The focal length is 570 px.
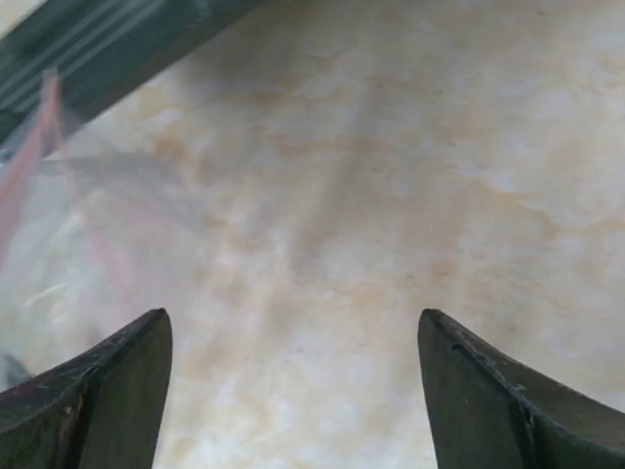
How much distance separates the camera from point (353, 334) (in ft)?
1.103

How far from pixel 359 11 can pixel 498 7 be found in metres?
0.087

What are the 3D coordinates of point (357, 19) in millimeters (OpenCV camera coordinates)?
(29, -137, 362)

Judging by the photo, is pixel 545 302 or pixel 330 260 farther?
pixel 330 260

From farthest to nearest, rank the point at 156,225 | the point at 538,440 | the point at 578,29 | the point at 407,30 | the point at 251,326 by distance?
the point at 156,225
the point at 251,326
the point at 407,30
the point at 578,29
the point at 538,440

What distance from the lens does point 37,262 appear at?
1.564 ft

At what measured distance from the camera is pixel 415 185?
0.330m

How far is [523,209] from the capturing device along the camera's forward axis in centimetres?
30.0

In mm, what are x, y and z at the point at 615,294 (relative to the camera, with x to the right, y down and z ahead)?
(147, 29, 275)

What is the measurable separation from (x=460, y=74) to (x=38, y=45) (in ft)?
0.720

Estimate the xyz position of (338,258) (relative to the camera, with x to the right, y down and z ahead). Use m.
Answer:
(0.015, 0.014, 0.348)

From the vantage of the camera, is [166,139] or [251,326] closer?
[251,326]

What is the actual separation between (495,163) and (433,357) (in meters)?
0.204

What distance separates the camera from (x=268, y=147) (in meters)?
0.381

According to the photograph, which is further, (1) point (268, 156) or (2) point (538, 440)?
(1) point (268, 156)

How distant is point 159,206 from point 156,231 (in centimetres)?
1.9

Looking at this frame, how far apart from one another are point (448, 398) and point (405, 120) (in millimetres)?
243

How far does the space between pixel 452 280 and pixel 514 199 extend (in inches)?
2.15

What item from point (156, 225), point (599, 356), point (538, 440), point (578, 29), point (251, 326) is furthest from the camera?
point (156, 225)

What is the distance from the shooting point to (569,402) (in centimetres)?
8.7

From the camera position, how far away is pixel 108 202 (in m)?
0.444

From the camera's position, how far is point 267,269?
1.214 feet

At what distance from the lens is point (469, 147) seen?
0.318 metres
